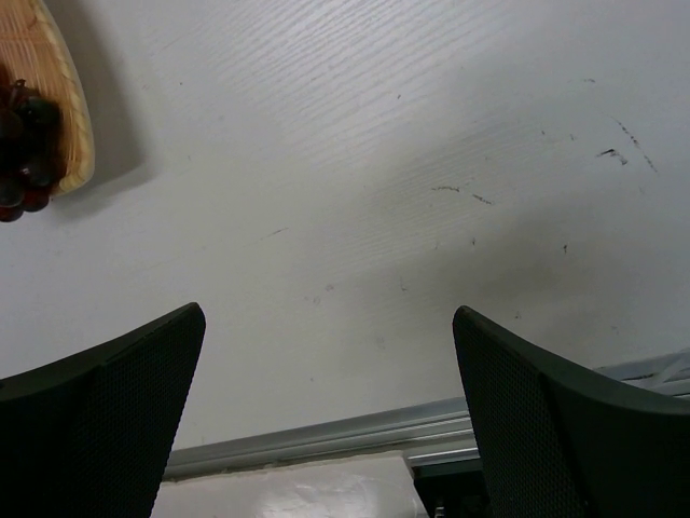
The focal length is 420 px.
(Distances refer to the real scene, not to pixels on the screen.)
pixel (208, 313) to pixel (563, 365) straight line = 11.1 inches
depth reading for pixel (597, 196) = 9.0 inches
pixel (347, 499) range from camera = 13.9 inches
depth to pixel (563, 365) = 3.5 inches
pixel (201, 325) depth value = 5.9 inches
